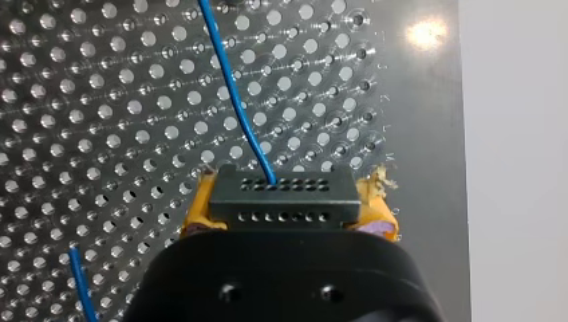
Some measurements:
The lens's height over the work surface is 10.5 inches.
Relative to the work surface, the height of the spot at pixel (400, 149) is 0.0 inches.
